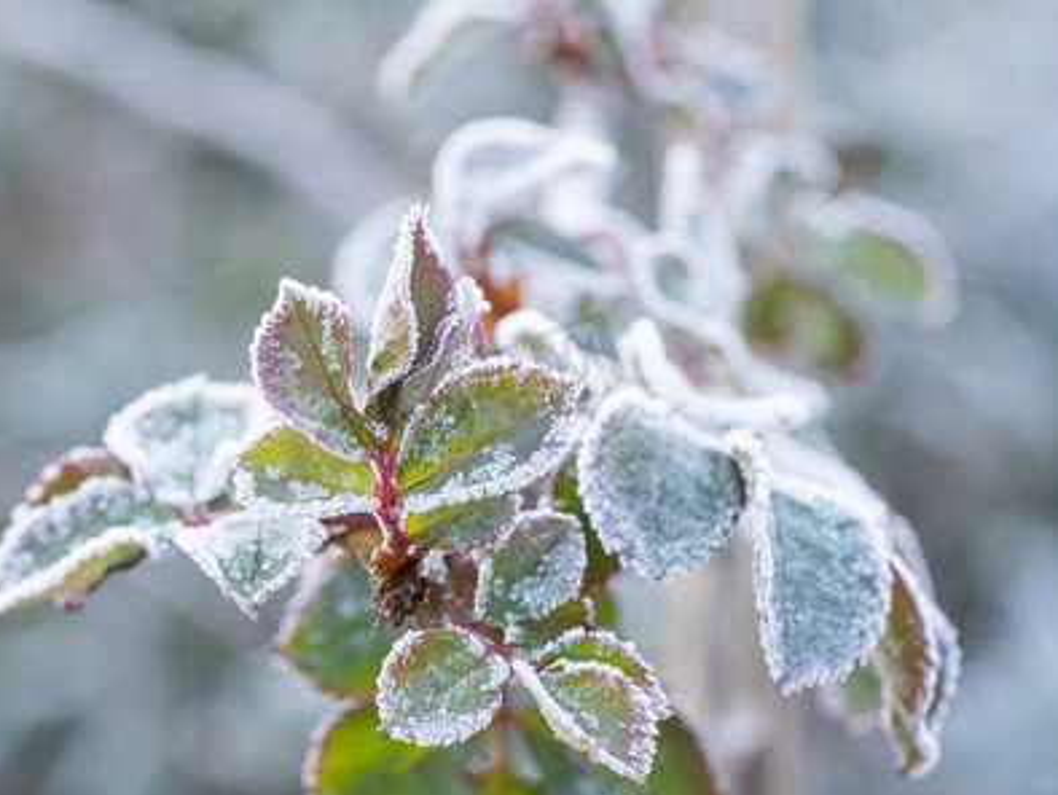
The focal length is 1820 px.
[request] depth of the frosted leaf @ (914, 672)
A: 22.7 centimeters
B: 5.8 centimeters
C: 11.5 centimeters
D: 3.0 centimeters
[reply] A
